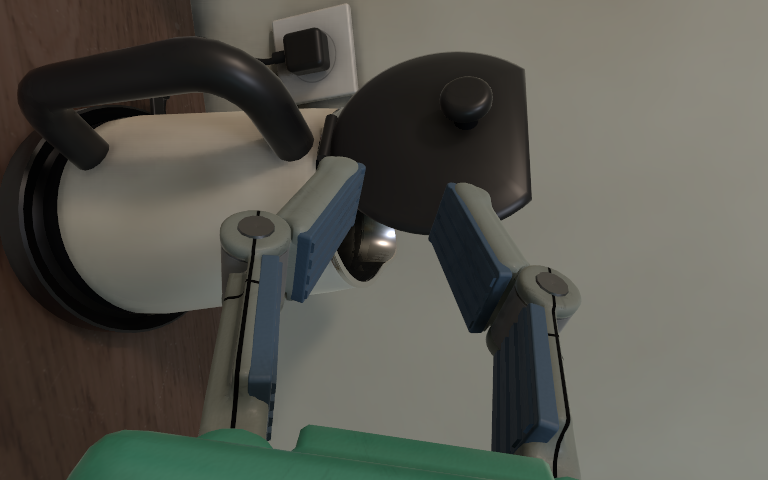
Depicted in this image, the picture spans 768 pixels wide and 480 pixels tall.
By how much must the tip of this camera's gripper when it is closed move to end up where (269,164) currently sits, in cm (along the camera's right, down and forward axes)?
(-6.9, -3.6, 10.7)

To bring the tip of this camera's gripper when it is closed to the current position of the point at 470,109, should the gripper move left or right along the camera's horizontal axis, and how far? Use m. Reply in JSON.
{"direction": "right", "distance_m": 0.034}

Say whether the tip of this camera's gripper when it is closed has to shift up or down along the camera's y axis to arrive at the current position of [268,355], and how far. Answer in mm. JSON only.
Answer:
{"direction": "down", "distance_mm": 25}

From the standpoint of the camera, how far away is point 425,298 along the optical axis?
0.422m

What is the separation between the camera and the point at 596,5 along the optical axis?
1.129 feet

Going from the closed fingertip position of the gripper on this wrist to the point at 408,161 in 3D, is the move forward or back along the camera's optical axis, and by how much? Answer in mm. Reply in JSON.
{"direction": "forward", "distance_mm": 73}

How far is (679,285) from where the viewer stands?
1.163ft

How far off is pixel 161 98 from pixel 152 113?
16 mm

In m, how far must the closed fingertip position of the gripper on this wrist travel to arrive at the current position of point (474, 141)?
0.091

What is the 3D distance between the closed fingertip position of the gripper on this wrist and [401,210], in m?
0.066

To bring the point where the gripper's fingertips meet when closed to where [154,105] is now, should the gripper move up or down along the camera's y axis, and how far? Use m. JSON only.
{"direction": "up", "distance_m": 0.100}

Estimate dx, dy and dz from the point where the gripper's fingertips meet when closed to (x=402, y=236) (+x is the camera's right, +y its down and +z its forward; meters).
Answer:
(0.014, 0.003, 0.293)

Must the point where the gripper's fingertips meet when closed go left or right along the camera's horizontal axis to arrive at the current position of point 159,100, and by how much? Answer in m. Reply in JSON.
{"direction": "left", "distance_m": 0.185}

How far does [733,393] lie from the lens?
13.94 inches

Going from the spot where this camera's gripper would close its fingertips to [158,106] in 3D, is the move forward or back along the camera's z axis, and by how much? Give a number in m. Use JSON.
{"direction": "forward", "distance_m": 0.207}

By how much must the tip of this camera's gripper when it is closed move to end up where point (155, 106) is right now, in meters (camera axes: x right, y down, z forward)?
(-0.186, -0.100, 0.205)

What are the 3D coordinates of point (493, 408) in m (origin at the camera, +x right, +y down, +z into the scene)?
(0.024, 0.037, 0.091)

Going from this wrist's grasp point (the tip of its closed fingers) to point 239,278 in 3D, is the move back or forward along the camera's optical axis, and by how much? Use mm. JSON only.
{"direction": "back", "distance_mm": 41}
